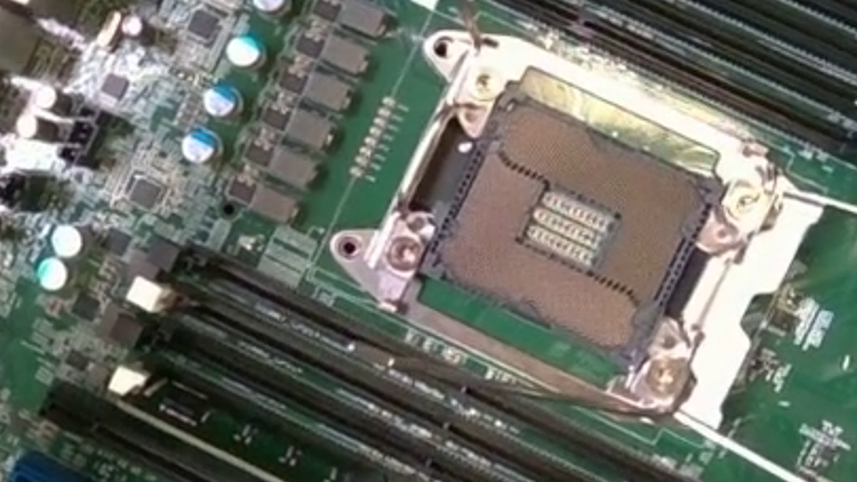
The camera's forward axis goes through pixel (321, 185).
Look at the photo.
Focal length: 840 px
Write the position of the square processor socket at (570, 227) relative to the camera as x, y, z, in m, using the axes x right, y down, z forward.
(0.062, 0.011, 0.209)
